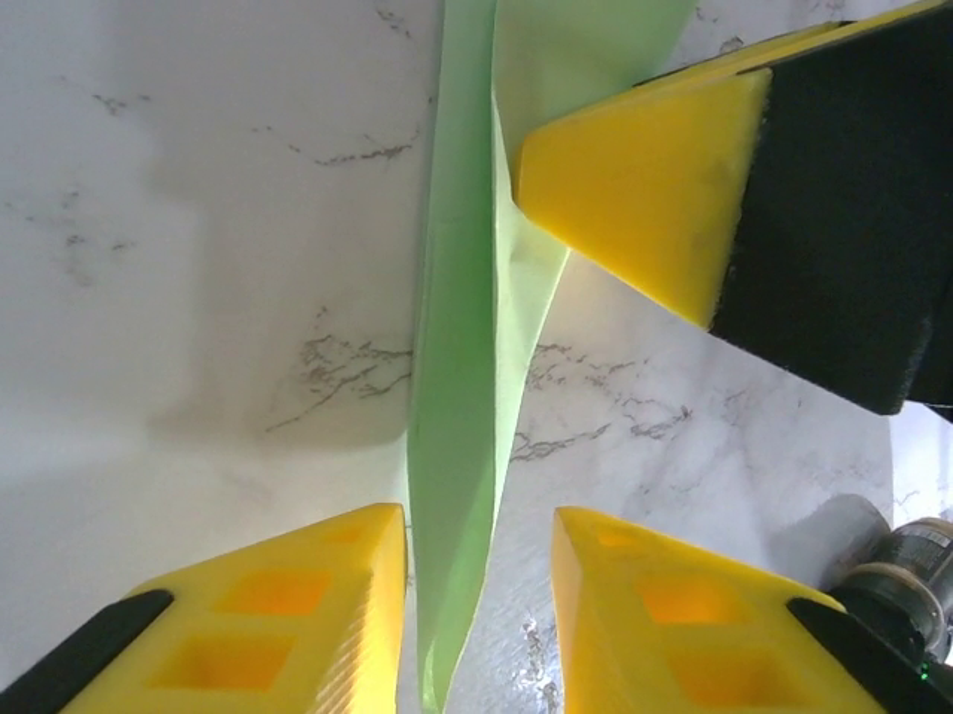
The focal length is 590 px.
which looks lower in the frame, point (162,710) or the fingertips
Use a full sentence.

In the frame, point (162,710) appears lower than the fingertips.

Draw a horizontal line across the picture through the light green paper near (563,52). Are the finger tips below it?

Yes.

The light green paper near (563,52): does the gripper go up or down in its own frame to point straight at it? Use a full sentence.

In gripper coordinates, the vertical direction toward the light green paper near (563,52) is up.

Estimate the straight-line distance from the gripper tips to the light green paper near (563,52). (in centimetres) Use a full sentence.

The distance separating the light green paper from the fingertips is 10.0 cm.

